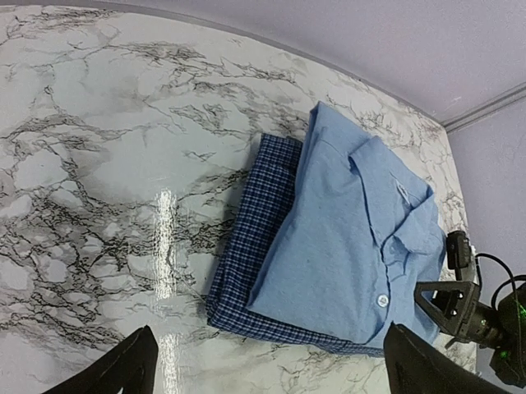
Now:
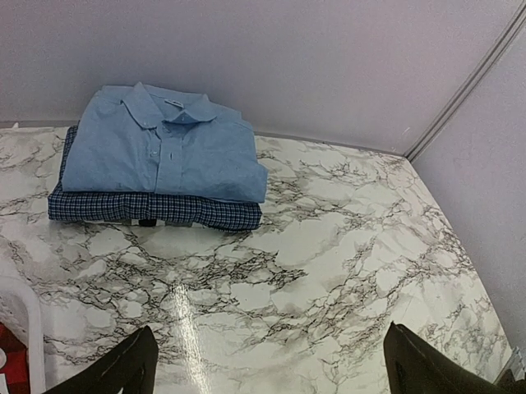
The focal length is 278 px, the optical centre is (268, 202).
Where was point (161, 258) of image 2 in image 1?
[103, 202]
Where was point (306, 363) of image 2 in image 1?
[262, 369]
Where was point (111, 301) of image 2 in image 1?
[31, 256]
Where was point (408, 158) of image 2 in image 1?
[446, 128]
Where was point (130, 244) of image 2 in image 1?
[66, 176]
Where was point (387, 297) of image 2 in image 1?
hidden
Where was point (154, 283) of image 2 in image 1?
[87, 238]
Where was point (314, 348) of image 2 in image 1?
[277, 352]
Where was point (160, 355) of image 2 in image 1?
[84, 335]
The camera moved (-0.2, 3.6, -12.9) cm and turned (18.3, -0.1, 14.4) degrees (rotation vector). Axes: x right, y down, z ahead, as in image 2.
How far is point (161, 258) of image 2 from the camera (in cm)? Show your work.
In image 1: (103, 202)
Lens distortion: too large to triangulate
Depth by eye ~ 34.3 cm
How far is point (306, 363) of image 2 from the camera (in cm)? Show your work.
In image 1: (262, 369)
Lens distortion: too large to triangulate
Depth by eye ~ 32.3 cm
